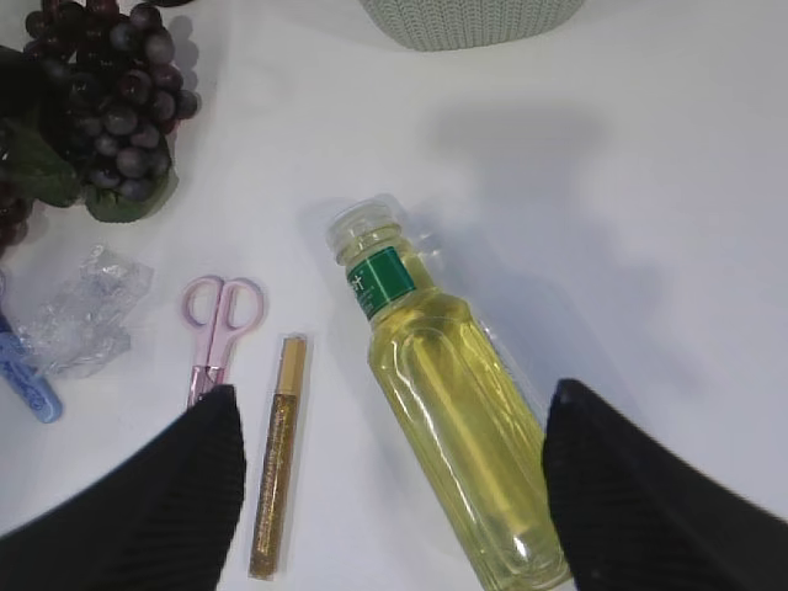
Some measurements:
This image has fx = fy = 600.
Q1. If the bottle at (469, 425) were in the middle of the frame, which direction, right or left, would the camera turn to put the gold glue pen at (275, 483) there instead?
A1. left

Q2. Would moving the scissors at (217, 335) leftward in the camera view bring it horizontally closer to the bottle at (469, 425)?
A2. no

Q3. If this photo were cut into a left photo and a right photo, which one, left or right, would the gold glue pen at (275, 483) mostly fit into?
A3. left

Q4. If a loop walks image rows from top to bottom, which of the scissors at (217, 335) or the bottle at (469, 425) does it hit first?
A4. the scissors

